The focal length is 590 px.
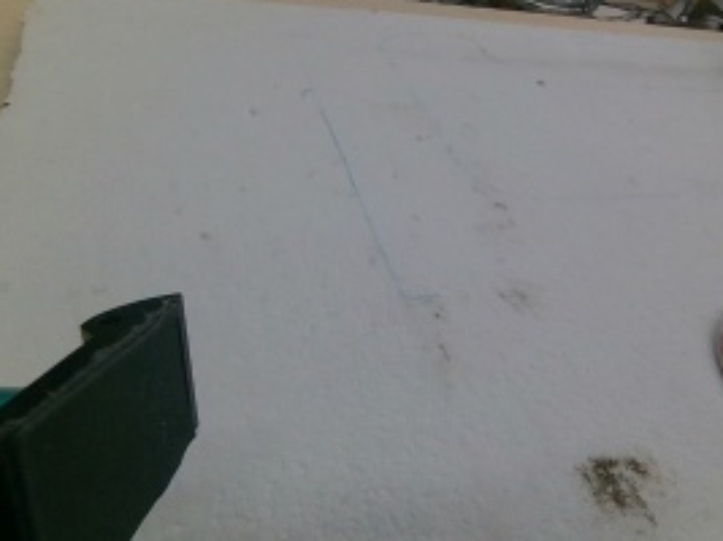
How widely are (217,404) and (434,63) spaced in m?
0.257

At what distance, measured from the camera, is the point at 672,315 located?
0.215 meters

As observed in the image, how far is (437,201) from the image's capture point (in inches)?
9.69

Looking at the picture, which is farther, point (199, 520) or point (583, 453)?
point (583, 453)

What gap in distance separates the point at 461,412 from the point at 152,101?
0.638 feet

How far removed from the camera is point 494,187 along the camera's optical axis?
261 millimetres

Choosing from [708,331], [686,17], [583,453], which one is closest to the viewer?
[583,453]

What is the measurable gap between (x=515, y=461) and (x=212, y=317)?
3.94 inches

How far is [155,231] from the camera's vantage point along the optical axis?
210 millimetres

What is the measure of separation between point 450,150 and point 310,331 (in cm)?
13.3

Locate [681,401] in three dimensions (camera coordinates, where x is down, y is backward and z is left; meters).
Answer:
(0.044, -0.185, -0.106)

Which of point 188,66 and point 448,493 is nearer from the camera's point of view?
point 448,493

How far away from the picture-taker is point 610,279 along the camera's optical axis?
0.225 m

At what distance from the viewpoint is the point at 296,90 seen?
0.975 ft

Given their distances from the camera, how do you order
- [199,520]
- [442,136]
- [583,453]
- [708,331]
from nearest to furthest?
[199,520], [583,453], [708,331], [442,136]

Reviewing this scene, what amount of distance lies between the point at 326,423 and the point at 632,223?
0.175 meters

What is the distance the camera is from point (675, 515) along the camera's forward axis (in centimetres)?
15.5

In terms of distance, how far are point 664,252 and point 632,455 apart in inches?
4.39

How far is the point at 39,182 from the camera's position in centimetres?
22.0

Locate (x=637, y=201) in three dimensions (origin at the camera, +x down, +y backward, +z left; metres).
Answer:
(-0.033, -0.271, -0.132)

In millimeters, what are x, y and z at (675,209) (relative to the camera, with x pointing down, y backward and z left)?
(-29, -271, -151)

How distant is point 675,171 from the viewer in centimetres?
30.0
